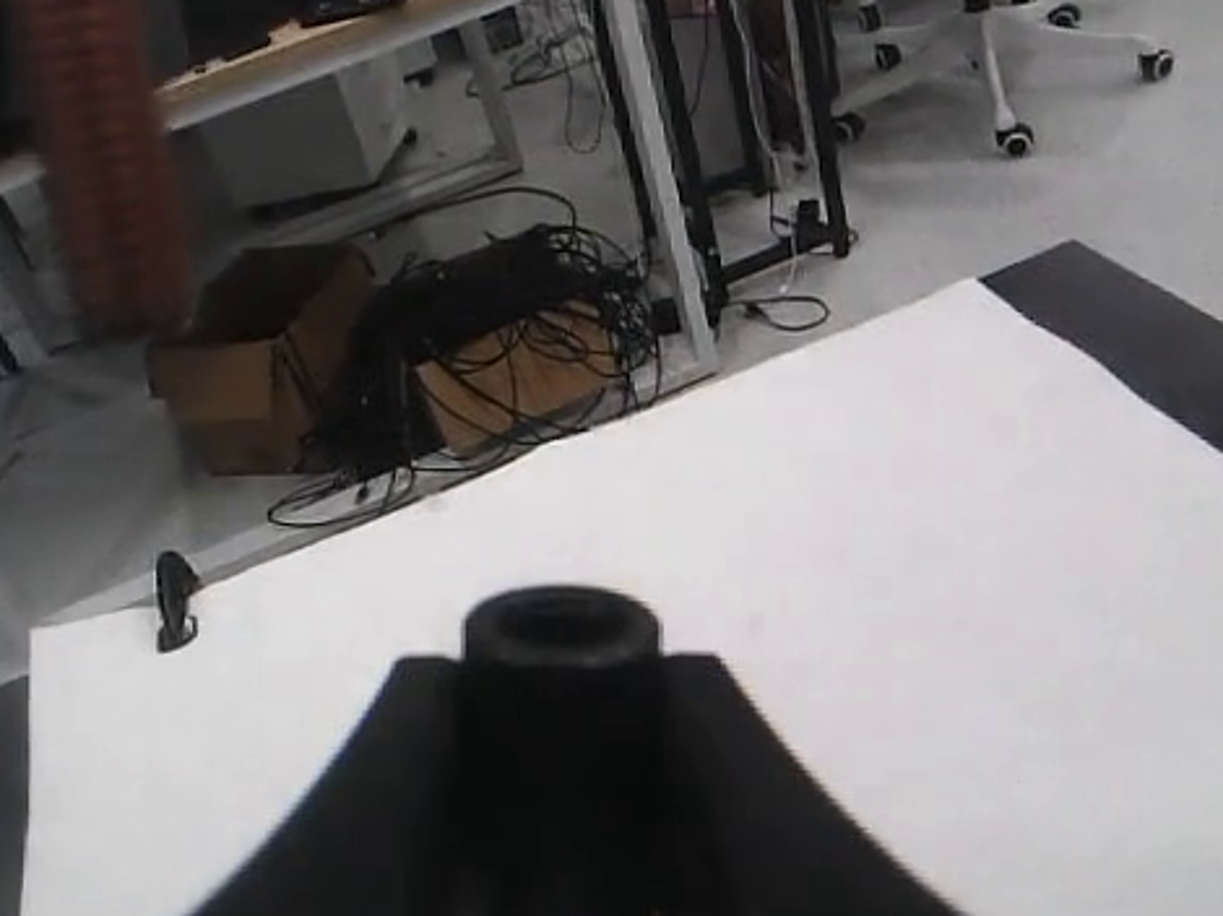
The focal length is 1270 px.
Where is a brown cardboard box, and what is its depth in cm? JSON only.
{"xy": [243, 378], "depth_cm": 210.0}
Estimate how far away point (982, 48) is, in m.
2.603
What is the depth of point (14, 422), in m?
2.693
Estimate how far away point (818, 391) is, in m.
0.750
